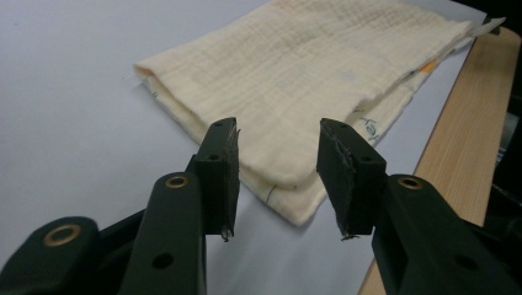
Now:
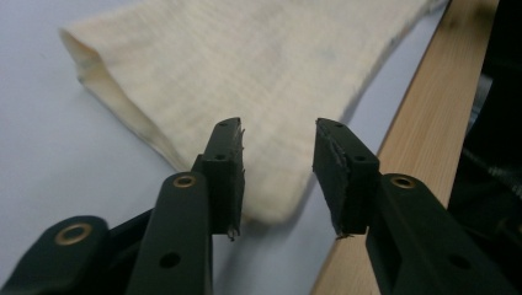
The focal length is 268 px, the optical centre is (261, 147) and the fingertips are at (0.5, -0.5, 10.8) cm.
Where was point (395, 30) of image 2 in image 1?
[416, 63]
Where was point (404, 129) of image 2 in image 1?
[435, 155]
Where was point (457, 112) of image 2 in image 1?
[485, 144]
